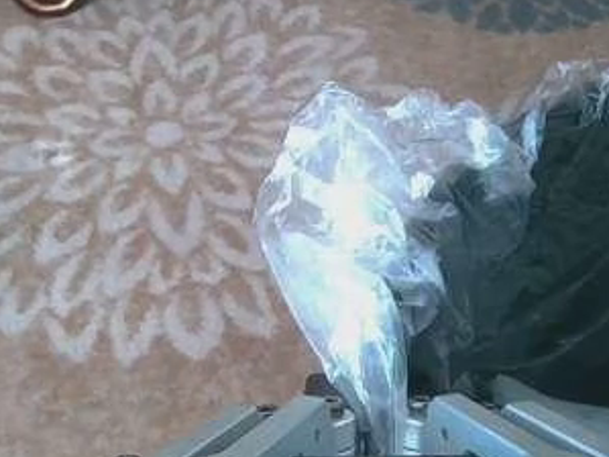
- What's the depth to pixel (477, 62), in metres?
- I'd say 0.767 metres.
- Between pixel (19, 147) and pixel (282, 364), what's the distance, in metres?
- Close to 0.306 metres.
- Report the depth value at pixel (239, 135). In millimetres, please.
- The depth is 702 millimetres.
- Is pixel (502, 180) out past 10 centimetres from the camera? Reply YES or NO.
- YES
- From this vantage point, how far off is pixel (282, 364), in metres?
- Looks like 0.567 metres.
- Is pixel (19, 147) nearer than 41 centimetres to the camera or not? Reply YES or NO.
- NO
